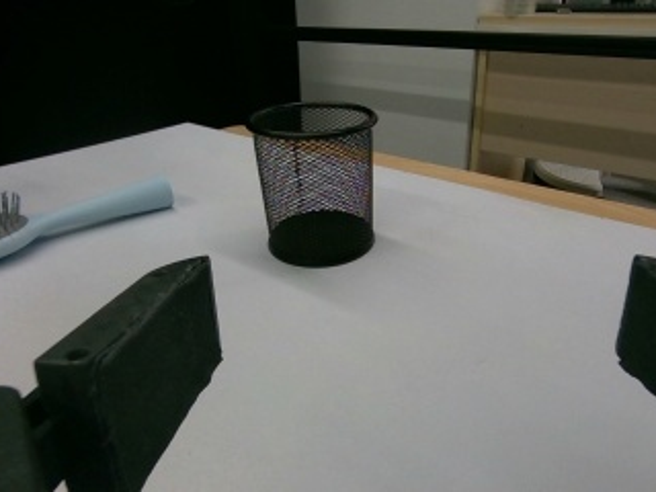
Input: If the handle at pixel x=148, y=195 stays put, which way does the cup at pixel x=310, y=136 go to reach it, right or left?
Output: left
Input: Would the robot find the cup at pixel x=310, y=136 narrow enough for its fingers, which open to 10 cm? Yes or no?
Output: yes
